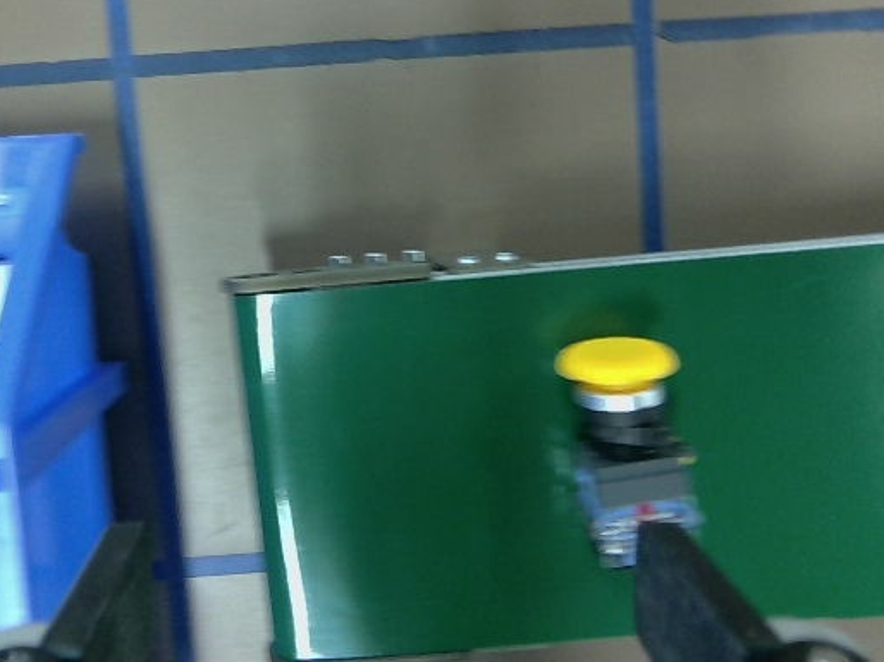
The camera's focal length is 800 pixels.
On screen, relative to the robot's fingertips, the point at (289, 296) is higher.
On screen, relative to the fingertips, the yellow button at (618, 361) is higher.
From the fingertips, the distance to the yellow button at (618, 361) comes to 6.4 inches.
